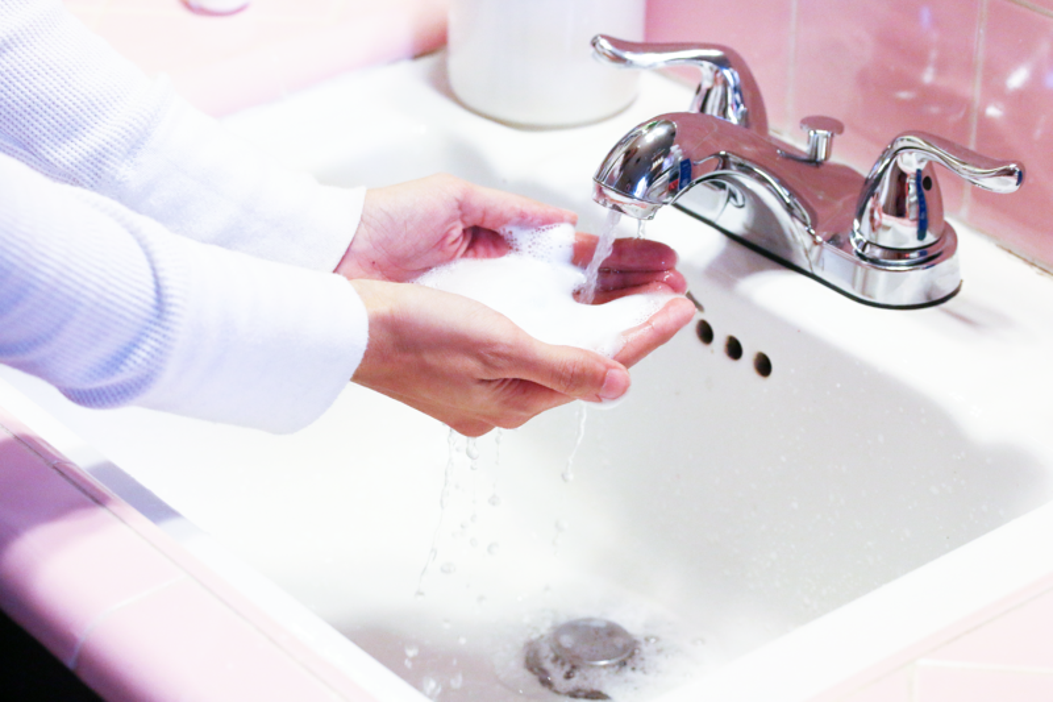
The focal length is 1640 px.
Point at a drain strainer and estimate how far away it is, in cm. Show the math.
Location: (581, 657)
Endpoints: (527, 668), (639, 644)
Apparent size = √((639 − 527)² + (668 − 644)²) = 115 px
Real size ≈ 5.5 cm
Depth = focal length × real size / apparent size = 1640 × 5.5 / 115 = 78.4 cm
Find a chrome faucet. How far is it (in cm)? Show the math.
Location: (794, 186)
Endpoints: (592, 44), (956, 245)
Apparent size = √((956 − 592)² + (245 − 44)²) = 416 px
Real size ≈ 19.0 cm
Depth = focal length × real size / apparent size = 1640 × 19.0 / 416 = 74.9 cm
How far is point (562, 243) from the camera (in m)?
0.81
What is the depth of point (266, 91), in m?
0.93
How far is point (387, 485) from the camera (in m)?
0.89
